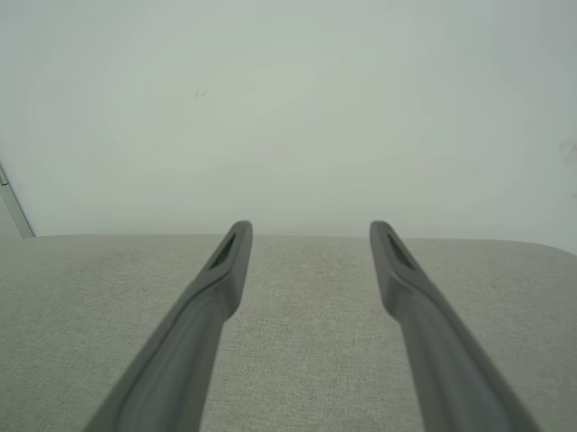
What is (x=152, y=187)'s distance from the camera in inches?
29.81

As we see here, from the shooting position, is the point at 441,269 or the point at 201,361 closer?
the point at 201,361

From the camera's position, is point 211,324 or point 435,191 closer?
point 211,324

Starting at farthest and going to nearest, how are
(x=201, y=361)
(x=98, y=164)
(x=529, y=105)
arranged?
(x=98, y=164) > (x=529, y=105) > (x=201, y=361)

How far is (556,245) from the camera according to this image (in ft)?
1.883

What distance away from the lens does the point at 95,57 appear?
2.158 feet

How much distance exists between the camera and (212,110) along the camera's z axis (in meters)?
0.642

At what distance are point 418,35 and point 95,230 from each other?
3.080 feet

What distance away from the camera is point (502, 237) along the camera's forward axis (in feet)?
1.957

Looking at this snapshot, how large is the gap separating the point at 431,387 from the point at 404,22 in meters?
0.602

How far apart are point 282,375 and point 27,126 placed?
933mm

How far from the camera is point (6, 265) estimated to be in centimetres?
52.5

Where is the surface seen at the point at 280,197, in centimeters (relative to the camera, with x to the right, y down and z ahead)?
(-1.7, -4.4, 68.2)

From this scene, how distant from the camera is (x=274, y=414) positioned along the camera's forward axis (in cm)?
22.5

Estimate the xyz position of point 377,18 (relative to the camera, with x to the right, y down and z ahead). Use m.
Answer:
(0.157, -0.353, 0.502)

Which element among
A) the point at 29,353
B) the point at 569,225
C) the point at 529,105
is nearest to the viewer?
the point at 29,353

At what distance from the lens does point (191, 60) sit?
24.03 inches

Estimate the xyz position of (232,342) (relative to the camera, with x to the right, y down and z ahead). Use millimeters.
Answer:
(-55, 126, 294)

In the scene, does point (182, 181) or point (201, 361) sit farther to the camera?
point (182, 181)

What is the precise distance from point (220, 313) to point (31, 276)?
552 mm

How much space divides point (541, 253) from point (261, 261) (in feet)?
1.367

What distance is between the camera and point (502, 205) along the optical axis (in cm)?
57.2

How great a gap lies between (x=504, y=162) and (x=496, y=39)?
22.3 cm
